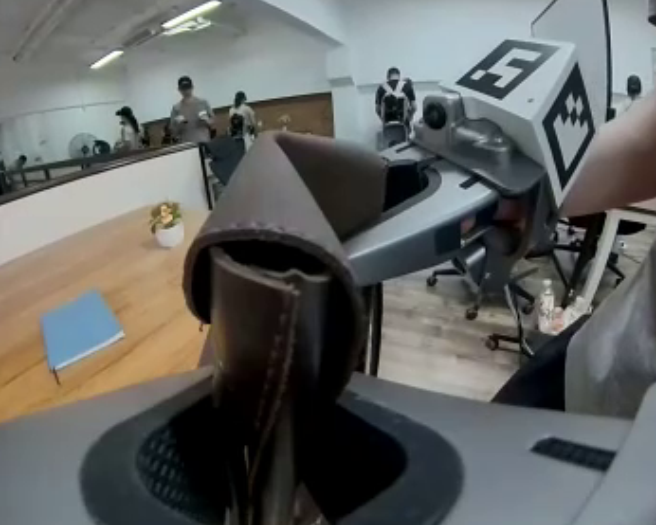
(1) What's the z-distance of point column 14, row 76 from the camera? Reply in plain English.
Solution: From the viewpoint of this photo, point column 14, row 76 is 279 centimeters away.
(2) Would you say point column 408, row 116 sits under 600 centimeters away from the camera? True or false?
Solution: True
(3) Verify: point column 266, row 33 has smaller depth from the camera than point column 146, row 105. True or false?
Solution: True
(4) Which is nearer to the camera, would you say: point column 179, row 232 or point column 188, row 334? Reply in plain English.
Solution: Between point column 179, row 232 and point column 188, row 334, the one closer to the camera is point column 188, row 334.
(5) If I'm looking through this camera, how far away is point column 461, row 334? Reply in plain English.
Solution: From where the picture was taken, point column 461, row 334 is about 159 centimeters away.
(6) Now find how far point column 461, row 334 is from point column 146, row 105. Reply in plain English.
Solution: As the crow flies, point column 146, row 105 to point column 461, row 334 is 720 centimeters.
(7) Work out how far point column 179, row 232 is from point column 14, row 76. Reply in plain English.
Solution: The estimated distance from point column 14, row 76 to point column 179, row 232 is 701 centimeters.
